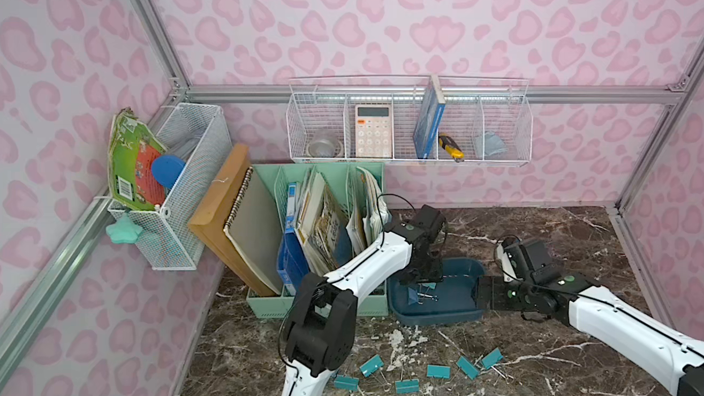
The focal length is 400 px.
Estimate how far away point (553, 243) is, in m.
1.141
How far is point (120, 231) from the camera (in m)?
0.636
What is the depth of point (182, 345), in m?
0.987
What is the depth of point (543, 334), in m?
0.962
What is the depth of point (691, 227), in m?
0.993
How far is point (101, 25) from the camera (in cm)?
72.8
